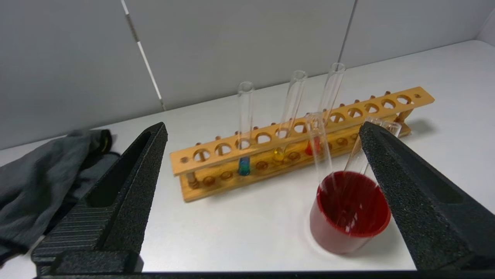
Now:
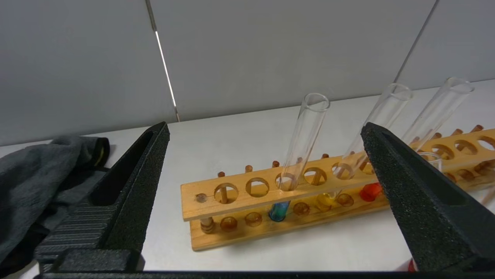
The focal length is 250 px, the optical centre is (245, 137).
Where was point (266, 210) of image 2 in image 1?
[235, 169]
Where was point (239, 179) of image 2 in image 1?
[211, 145]
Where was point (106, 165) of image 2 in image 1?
[111, 150]
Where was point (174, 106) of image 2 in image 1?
[160, 99]
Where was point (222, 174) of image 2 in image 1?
[199, 143]
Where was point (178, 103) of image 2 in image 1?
[162, 96]
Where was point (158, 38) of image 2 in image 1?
[141, 48]
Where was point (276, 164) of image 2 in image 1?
[237, 133]
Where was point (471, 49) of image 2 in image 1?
[395, 30]
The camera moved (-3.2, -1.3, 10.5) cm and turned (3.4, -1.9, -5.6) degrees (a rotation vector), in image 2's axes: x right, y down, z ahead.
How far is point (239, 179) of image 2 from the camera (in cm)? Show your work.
Same point in image 1: (211, 145)
Lens distortion: small
Without the rotation = (211, 145) rotated by (-3.4, 1.9, 5.6) degrees = (218, 157)
Shift in y = 157 - 179 = -22 px
Pixels from centre = 157 - 137 = 20 px
Depth = (focal length * move down - pixels from centre * move ahead) / shift = (250 * (-1.3) - 20 * 10.5) / (-22) = (-325 - 210) / (-22) = -535 / (-22) = 24.3 cm
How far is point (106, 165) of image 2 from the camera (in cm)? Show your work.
Same point in image 1: (111, 150)
Lens distortion: small
Without the rotation = (111, 150) rotated by (-3.4, 1.9, 5.6) degrees = (120, 152)
Shift in x = 120 - 106 = 14 px
Pixels from centre = 120 - 245 = -125 px
Depth = (focal length * move right - pixels from centre * move ahead) / shift = (250 * (-3.2) - (-125) * 10.5) / 14 = (-800 - (-1312.5)) / 14 = 512.5 / 14 = 36.6 cm
